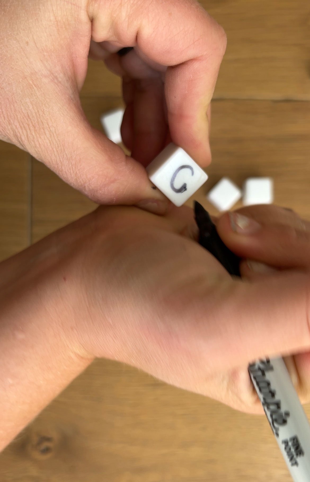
Measured side to side, is the white blank die at (176, 174) larger than 0.04 metres? (Y/N)

N.

